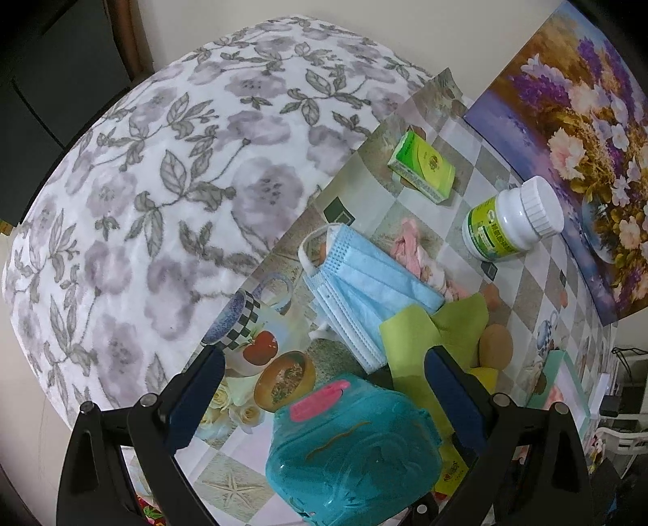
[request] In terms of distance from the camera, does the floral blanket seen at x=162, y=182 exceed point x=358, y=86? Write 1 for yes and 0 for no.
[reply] 0
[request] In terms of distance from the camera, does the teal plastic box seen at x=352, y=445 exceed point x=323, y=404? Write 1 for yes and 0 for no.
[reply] 0
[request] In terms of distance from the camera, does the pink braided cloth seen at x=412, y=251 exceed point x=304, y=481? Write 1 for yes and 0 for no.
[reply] 1
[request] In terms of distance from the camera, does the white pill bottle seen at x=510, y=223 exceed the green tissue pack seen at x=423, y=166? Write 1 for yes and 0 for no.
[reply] 0
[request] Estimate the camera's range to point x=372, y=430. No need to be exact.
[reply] About 9 cm.
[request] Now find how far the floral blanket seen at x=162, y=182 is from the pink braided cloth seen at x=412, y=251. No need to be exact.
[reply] About 22 cm.
